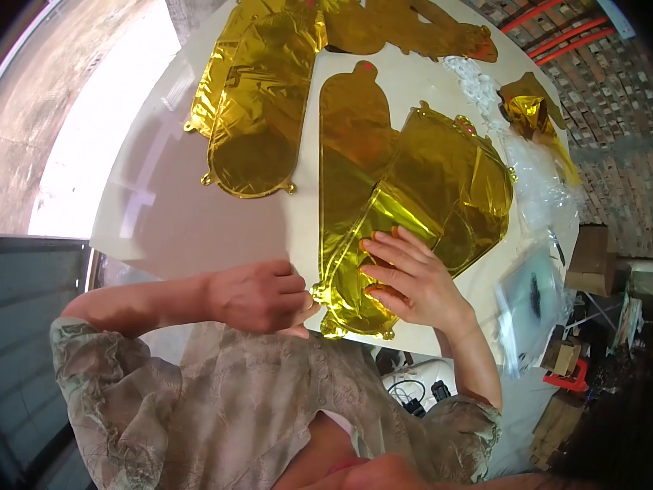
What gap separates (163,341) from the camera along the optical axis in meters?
0.980

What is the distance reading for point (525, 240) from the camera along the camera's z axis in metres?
0.404

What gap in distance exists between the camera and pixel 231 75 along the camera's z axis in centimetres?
28.8

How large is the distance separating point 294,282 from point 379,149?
0.724 feet

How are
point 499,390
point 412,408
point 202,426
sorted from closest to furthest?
1. point 202,426
2. point 499,390
3. point 412,408

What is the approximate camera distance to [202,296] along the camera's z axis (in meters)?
0.244

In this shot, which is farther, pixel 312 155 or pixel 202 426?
pixel 312 155

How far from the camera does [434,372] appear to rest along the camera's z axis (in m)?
0.748

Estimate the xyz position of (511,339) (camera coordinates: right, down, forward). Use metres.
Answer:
(0.367, 0.180, 0.372)

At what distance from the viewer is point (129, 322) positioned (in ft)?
0.674

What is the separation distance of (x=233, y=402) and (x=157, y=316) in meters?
0.124

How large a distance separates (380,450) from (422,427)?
9.8 centimetres

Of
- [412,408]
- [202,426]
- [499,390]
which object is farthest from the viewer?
[412,408]

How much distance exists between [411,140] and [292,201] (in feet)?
0.664

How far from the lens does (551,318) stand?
1.358 feet

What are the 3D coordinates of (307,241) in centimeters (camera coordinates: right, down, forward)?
(-2.4, -0.4, 31.7)

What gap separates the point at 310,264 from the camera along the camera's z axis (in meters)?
0.317

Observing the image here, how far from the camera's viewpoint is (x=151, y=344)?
100.4 centimetres

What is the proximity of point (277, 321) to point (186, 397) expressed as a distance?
0.128 metres

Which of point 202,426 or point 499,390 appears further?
point 499,390

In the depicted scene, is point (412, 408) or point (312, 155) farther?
point (412, 408)

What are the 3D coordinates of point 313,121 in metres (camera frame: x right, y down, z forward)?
(-0.017, -0.171, 0.318)

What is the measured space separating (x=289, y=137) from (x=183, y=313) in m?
0.253
